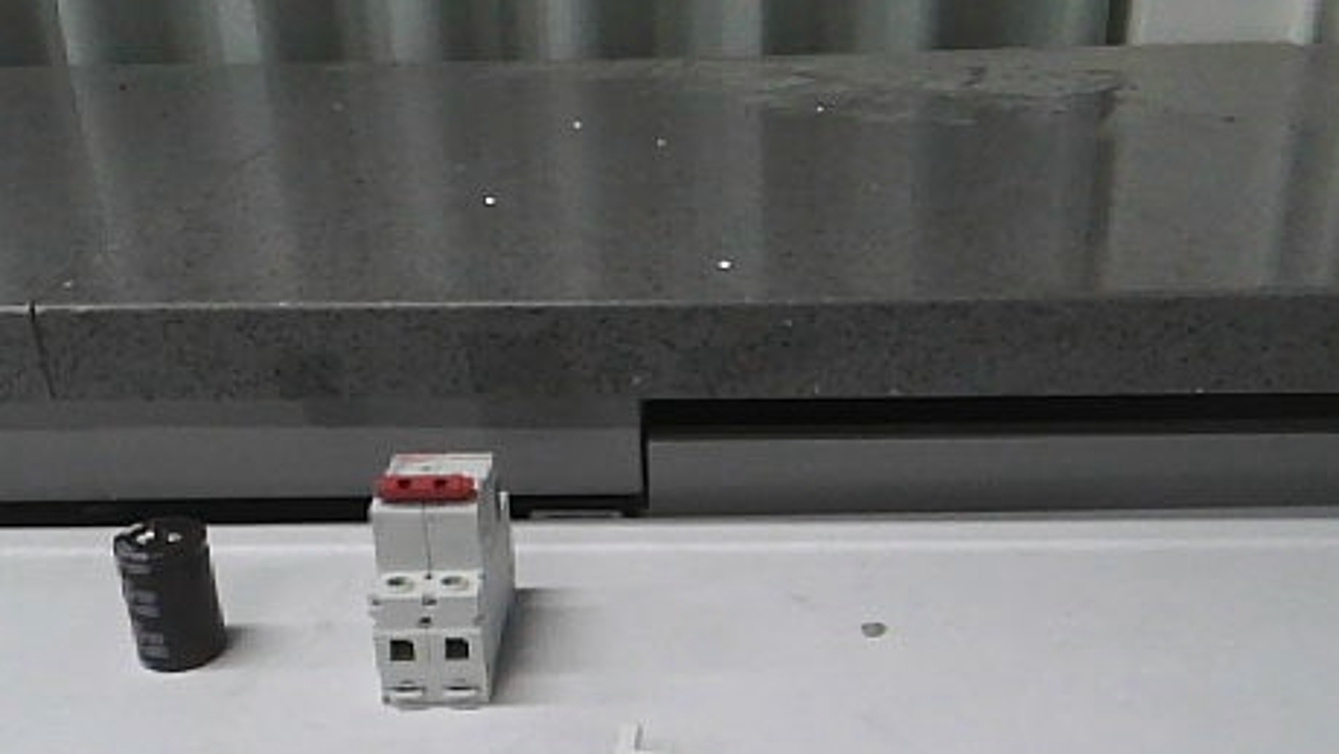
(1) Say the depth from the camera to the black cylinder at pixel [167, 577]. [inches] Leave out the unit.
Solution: 18.9
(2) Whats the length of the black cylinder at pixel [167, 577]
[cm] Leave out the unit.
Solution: 5.2
